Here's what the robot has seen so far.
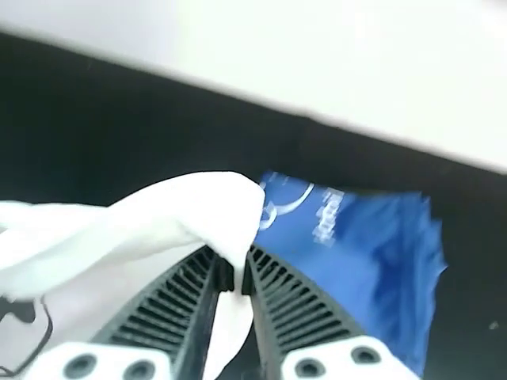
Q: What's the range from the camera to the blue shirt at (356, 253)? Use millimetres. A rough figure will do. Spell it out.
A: Three hundred thirty-five millimetres.
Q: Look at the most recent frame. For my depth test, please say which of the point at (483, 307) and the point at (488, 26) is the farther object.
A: The point at (488, 26).
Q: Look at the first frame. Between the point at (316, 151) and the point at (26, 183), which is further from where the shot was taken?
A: The point at (316, 151).
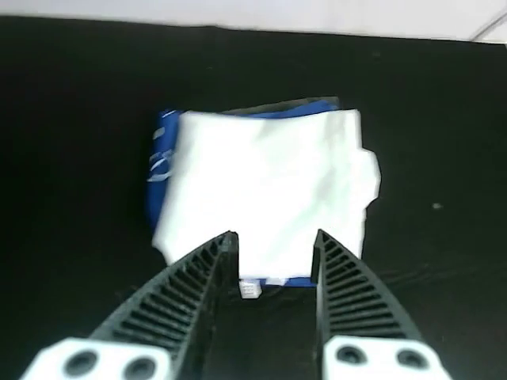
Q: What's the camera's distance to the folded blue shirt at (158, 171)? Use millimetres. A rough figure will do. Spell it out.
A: Three hundred ten millimetres.
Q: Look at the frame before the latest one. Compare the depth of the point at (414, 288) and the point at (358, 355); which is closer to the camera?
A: The point at (358, 355).
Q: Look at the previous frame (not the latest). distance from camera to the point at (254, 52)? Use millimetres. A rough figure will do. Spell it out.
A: Four hundred twenty-nine millimetres.
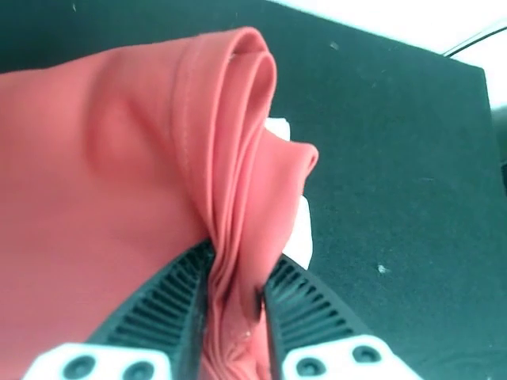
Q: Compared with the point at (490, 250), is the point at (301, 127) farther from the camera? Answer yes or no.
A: No.
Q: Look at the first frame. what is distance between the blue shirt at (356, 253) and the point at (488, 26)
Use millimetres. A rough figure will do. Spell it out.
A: Three hundred fifty-seven millimetres.
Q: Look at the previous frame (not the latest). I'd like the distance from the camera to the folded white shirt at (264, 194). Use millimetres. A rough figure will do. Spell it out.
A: Two hundred ninety-seven millimetres.
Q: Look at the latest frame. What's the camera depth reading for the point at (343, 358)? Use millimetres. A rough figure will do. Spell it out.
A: Seventy-six millimetres.
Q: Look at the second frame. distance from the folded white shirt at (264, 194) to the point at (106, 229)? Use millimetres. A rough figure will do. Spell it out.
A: One hundred fifty-two millimetres.
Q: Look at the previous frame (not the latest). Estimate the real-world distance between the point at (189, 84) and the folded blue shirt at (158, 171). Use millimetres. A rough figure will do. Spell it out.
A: One hundred seventeen millimetres.
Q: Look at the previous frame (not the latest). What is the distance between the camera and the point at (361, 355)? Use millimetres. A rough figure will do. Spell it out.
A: Seventy-six millimetres.
